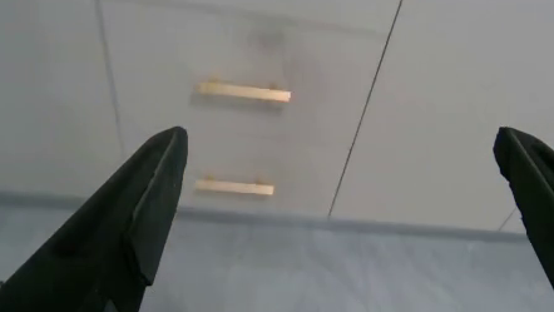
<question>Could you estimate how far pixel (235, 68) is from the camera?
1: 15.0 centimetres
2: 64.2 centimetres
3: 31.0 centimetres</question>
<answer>2</answer>
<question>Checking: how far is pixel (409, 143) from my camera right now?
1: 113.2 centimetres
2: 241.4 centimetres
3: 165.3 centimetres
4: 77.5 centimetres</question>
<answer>4</answer>
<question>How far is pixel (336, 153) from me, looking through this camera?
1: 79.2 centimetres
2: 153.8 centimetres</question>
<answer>1</answer>
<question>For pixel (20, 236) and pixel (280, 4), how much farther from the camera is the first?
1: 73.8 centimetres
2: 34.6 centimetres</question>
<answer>2</answer>
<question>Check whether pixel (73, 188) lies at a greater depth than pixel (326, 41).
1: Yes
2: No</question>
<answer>1</answer>
